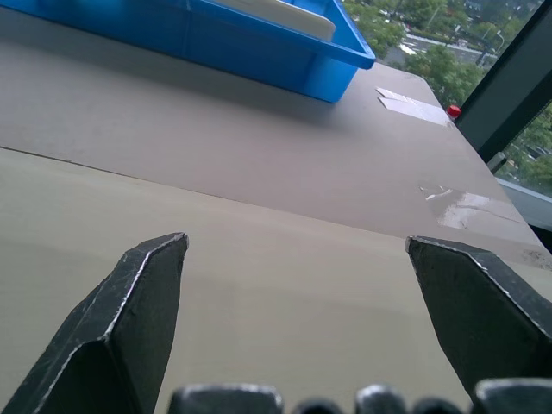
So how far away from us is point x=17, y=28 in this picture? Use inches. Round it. I'd say 10 inches.
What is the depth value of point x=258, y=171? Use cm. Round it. I'd estimate 23 centimeters.
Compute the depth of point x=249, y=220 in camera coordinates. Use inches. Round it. Roughly 8 inches.
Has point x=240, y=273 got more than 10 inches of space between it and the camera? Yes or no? no
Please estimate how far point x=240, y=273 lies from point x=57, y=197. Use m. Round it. Just about 0.10 meters.
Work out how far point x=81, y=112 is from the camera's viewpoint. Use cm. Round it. Approximately 21 centimeters.
